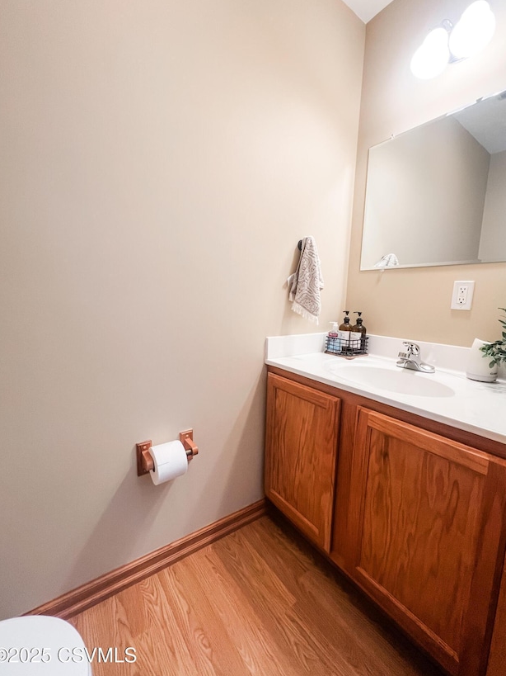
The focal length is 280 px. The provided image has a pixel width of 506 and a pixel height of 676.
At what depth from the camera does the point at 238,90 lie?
1.12 meters

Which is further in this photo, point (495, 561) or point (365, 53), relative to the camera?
point (365, 53)

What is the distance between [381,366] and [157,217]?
1162 millimetres

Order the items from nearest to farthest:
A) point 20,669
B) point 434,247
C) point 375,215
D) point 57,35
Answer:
point 20,669, point 57,35, point 434,247, point 375,215

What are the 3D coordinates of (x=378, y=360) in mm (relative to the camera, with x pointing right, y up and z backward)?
(654, -115, -1442)

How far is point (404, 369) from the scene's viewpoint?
126cm

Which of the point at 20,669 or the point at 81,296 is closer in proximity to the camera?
the point at 20,669

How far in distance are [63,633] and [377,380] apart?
1.30 meters

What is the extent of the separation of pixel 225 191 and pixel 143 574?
1.60 metres

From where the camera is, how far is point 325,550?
1116mm

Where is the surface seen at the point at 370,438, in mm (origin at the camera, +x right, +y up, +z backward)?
(393, -335, -930)

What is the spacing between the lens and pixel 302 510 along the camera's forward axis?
1226mm

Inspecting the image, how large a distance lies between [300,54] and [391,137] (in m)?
0.58

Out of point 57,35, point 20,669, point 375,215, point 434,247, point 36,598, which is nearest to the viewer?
point 20,669

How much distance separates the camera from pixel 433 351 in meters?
1.29

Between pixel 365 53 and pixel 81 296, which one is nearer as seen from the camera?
pixel 81 296

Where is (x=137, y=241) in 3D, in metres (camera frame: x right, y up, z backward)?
(-0.41, 0.34, -0.98)

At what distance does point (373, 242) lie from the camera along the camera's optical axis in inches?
60.0

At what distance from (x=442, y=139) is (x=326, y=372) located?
3.85 ft

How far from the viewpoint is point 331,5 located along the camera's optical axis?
134 cm

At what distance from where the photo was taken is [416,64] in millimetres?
1259

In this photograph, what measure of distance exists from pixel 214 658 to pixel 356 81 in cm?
258

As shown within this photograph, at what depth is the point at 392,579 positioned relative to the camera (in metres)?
0.89
